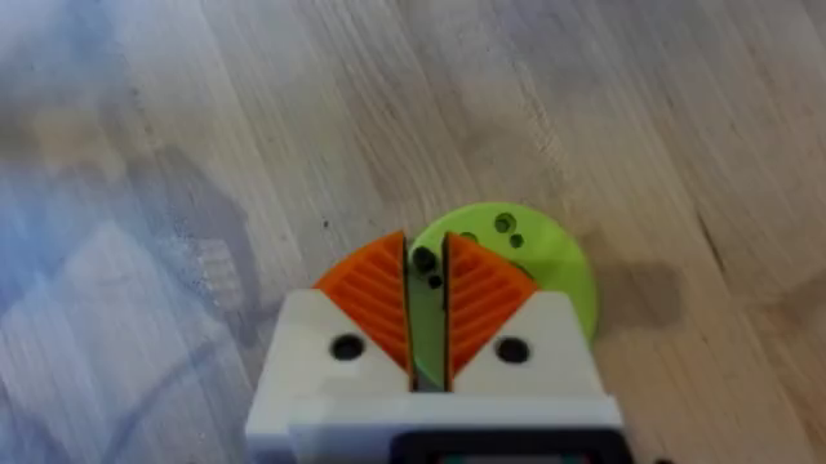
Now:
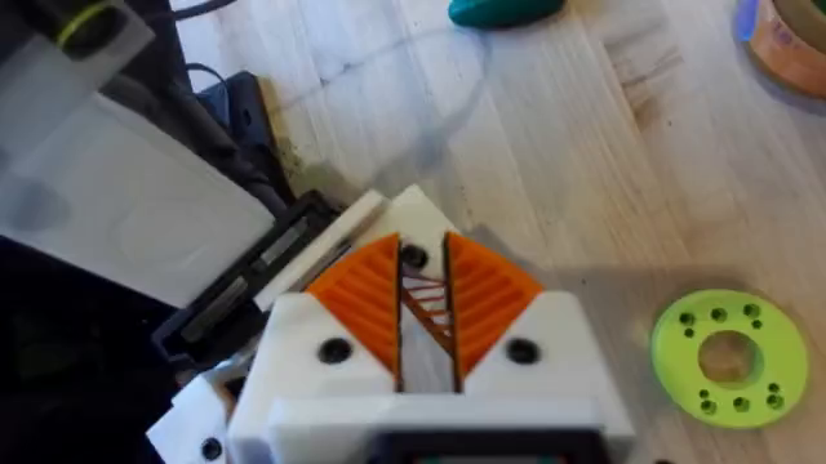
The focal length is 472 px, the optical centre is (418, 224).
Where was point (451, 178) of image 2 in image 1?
[117, 73]
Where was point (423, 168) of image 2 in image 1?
[72, 59]
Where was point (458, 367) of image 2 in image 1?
on the gripper
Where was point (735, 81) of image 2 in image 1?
out of view
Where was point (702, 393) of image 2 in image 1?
hidden
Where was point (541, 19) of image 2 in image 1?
out of view
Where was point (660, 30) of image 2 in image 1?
out of view
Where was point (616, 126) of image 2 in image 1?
out of view
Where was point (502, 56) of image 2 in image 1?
out of view
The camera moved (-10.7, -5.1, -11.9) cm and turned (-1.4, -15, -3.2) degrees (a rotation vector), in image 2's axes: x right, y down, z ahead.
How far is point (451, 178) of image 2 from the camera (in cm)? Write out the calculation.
Match in image 1: (117, 73)
Lens distortion: small
Corrected for the turn = (117, 73) rotated by (1.4, 15, 3.2) degrees = (275, 67)
Parallax in x = 275 - 451 = -176 px
Pixels from centre = 275 - 418 = -143 px
Depth = (focal length * move right - pixels from centre * move ahead) / parallax = (472 * (-10.7) - (-143) * (-11.9)) / (-176) = (-5050.4 - 1701.7) / (-176) = -6752.1 / (-176) = 38.4 cm
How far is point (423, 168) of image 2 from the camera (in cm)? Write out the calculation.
Match in image 1: (72, 59)
Lens distortion: small
Corrected for the turn = (72, 59) rotated by (1.4, 15, 3.2) degrees = (241, 55)
Parallax in x = 241 - 423 = -182 px
Pixels from centre = 241 - 418 = -177 px
Depth = (focal length * move right - pixels from centre * move ahead) / parallax = (472 * (-10.7) - (-177) * (-11.9)) / (-182) = (-5050.4 - 2106.3) / (-182) = -7156.7 / (-182) = 39.3 cm
